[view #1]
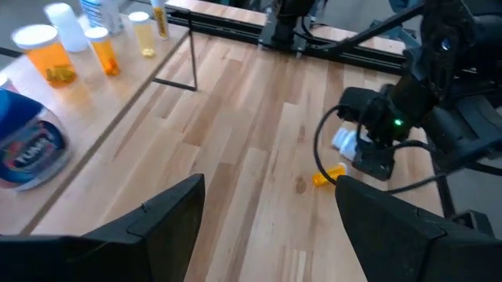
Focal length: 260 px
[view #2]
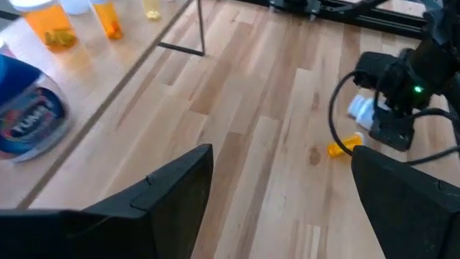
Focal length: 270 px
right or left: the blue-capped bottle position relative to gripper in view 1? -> left
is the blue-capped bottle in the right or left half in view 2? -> left
